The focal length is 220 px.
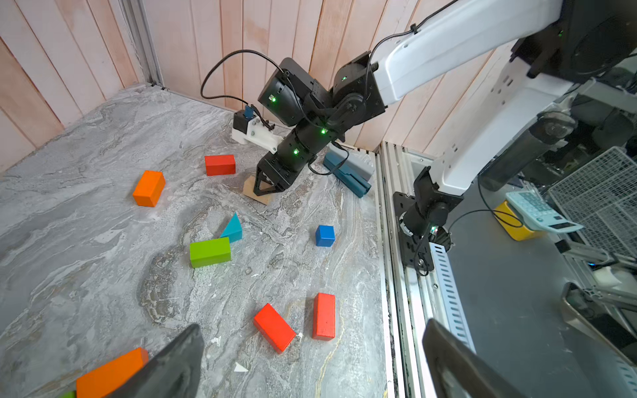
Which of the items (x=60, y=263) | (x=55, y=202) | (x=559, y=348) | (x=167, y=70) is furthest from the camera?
(x=167, y=70)

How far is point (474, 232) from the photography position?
582mm

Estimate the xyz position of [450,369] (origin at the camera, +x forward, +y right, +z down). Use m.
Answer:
(0.075, 0.047, 0.053)

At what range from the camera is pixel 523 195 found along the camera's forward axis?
0.632 meters

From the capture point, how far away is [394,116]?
675mm

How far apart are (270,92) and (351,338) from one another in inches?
14.59

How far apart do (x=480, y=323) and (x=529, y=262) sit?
274 millimetres

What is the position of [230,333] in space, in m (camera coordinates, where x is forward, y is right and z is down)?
(0.325, -0.120, 0.178)

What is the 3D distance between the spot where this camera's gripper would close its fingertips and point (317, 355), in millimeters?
291

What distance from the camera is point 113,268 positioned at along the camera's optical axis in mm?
337

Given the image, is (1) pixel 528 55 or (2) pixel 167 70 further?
(2) pixel 167 70

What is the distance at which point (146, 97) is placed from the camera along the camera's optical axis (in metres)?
0.584

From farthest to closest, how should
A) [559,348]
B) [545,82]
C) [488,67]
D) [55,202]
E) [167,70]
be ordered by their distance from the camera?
[167,70] → [488,67] → [559,348] → [55,202] → [545,82]

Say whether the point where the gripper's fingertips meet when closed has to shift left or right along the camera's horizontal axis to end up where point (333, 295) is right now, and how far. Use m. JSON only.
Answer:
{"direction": "right", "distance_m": 0.033}

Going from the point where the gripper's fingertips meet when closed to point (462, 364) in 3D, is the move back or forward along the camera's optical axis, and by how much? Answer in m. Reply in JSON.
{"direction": "back", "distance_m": 0.027}

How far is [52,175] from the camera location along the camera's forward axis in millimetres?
398

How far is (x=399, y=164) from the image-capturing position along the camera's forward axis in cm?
67.9

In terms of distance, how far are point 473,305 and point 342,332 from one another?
29.2 centimetres

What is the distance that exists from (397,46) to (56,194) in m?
0.581

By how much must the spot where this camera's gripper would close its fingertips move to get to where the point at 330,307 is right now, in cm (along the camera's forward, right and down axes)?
(25.7, 2.9, 10.4)

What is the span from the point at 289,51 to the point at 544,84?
0.524 metres

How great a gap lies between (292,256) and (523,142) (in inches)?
28.67

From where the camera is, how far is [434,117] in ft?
2.185

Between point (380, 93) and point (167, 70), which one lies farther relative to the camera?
point (167, 70)

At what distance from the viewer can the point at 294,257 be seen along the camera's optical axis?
0.419 m

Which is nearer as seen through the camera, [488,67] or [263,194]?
[263,194]

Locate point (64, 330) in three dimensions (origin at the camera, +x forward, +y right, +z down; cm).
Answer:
(28.4, -31.8, 15.3)
